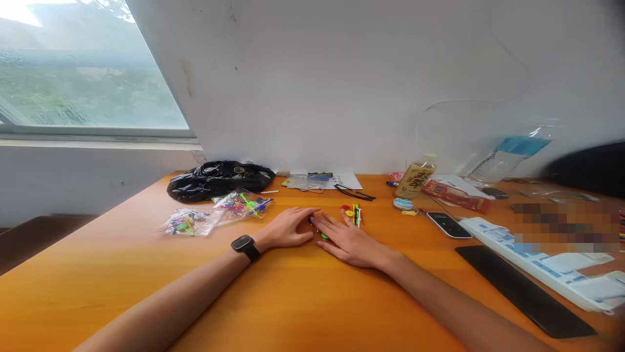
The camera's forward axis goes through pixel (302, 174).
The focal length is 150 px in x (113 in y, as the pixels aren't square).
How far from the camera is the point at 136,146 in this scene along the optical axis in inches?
26.06

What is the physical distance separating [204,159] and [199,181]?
0.605ft

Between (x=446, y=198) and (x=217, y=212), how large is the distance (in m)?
0.734

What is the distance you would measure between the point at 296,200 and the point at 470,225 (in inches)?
18.48

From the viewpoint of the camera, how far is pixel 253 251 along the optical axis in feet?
0.993

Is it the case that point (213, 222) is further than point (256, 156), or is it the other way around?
point (256, 156)

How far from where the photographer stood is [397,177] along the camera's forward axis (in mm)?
632

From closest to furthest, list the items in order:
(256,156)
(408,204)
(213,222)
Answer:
(213,222) < (408,204) < (256,156)

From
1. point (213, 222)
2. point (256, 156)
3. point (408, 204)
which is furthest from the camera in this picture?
point (256, 156)

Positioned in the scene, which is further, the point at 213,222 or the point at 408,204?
the point at 408,204

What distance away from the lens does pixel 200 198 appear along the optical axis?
490 mm

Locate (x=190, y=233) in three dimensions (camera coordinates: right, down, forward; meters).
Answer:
(-0.274, 0.192, 0.379)

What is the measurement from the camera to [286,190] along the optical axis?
55.4 cm

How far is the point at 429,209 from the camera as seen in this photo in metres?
0.470

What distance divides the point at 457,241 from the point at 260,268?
0.463 meters

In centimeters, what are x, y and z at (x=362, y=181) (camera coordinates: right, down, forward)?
(24.4, 3.7, 61.8)

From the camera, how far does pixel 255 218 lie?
424 mm

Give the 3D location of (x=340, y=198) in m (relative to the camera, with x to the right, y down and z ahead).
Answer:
(0.131, 0.106, 0.517)

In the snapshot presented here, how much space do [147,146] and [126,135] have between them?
0.424 feet

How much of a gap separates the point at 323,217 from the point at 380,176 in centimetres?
38.1

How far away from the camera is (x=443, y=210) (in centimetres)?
47.0

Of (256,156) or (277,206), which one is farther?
(256,156)

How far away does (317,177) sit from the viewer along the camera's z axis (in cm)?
61.2
